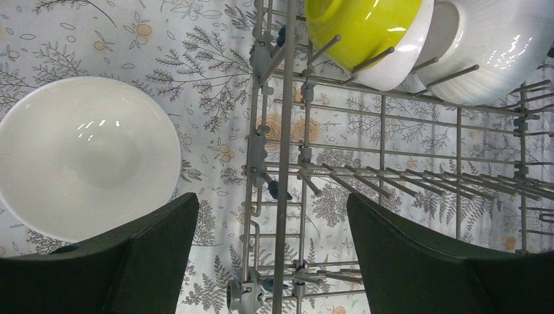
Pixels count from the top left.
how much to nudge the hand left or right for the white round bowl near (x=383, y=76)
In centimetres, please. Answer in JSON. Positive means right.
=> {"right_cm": 9.4}
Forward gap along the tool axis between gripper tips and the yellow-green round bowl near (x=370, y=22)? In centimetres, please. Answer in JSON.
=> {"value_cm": 12.5}
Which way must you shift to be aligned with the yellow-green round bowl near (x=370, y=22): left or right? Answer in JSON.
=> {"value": "right"}
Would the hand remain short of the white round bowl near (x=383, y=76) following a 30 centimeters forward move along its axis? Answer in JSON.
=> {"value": false}
